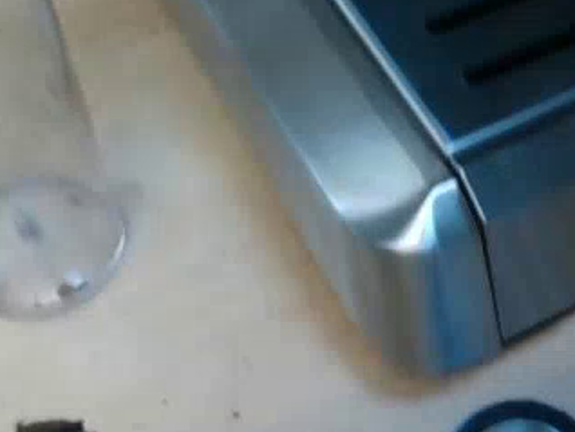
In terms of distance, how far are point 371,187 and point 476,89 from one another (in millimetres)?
30

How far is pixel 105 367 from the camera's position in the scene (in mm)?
254

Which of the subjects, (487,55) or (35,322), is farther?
(35,322)

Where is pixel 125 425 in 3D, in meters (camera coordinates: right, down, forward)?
(-0.035, 0.046, 0.246)

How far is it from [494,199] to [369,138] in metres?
0.03

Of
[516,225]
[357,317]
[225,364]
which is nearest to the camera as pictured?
[516,225]

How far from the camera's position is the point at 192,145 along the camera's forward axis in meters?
0.29

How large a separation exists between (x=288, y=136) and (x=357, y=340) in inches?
2.21

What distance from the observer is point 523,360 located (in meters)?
0.24

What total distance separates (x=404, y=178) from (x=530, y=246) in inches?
1.17

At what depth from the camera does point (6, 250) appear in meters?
0.24

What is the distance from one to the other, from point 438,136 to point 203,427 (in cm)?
8.5

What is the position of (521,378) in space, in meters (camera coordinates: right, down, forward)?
(0.052, 0.037, 0.242)

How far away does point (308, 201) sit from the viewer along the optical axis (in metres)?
0.23

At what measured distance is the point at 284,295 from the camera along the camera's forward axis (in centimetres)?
26.1

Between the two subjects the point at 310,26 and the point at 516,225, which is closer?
the point at 516,225

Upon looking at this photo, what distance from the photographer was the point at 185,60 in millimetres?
306

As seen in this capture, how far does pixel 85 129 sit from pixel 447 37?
8.0 cm

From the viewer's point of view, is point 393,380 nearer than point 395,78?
No

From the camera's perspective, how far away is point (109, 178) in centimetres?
28.5

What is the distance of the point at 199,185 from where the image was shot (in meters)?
0.28

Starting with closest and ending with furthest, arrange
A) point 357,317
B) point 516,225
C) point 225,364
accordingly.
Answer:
point 516,225, point 357,317, point 225,364

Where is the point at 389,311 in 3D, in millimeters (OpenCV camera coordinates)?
(20, 19, 217)
